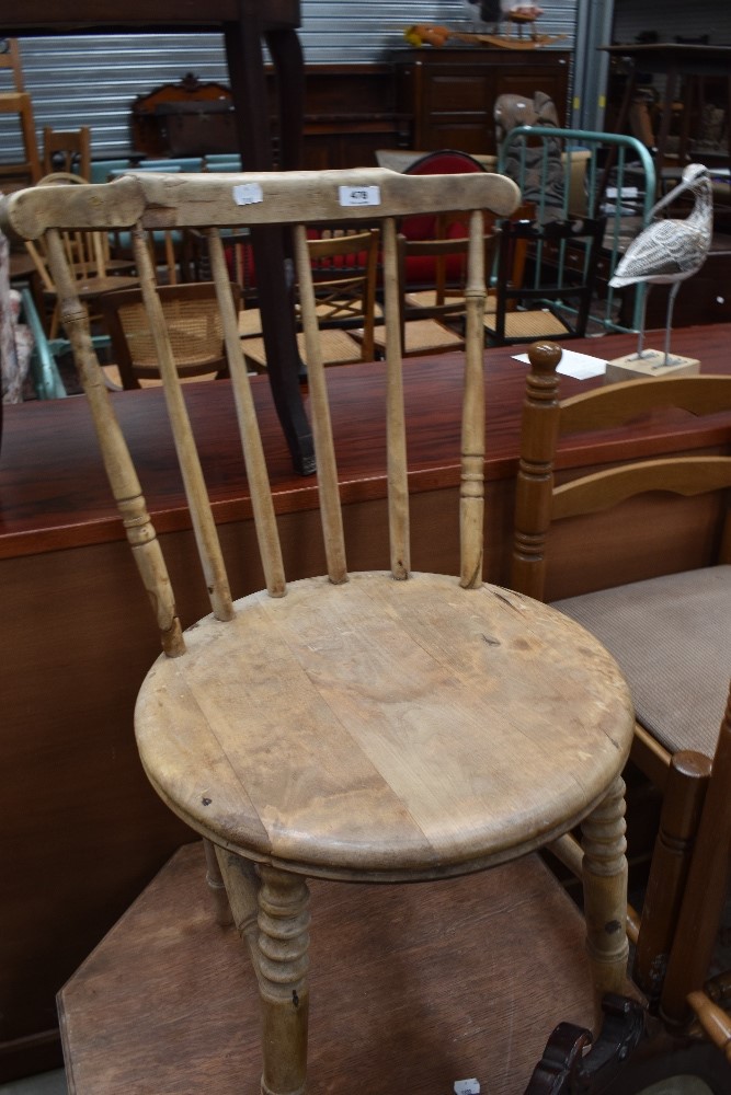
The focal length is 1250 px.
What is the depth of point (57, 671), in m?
1.237
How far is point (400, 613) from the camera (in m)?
1.156
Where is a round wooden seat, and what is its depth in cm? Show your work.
Location: (386, 726)
Edges: (140, 735), (631, 722)
Size in the image = √((631 - 140)² + (735 - 722)²) = 491 px
Real size ≈ 40.0 cm
Distance = focal length · real size / size in the image = 1250 · 40.0 / 491 = 101.8 cm
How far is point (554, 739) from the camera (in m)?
1.002
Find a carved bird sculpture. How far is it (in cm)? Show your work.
Location: (671, 246)
Edges: (638, 356), (704, 165)
Size in the image = √((704 - 638)² + (356 - 165)²) = 202 px
Real size ≈ 25.1 cm
Distance = focal length · real size / size in the image = 1250 · 25.1 / 202 = 155.3 cm
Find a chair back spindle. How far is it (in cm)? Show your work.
Location: (115, 452)
Edges: (49, 229), (178, 653)
Size in the image = √((178 - 49)² + (653 - 229)²) = 443 px
Real size ≈ 37.9 cm
Distance = focal length · real size / size in the image = 1250 · 37.9 / 443 = 106.9 cm
